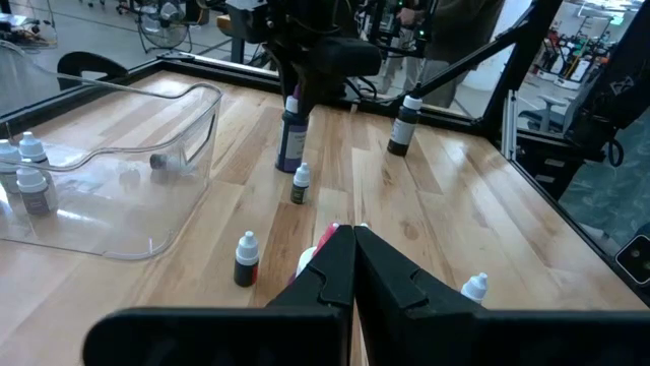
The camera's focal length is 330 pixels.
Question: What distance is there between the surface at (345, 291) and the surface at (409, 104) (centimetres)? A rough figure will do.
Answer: 50 cm

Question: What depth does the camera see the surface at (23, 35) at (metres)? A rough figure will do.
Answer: 3.30 m

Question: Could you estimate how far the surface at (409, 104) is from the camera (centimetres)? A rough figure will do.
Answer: 52 cm

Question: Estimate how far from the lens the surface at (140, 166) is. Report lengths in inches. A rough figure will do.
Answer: 9 in

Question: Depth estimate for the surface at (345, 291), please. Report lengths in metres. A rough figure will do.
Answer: 0.06 m

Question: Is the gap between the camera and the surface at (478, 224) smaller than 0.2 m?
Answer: nope

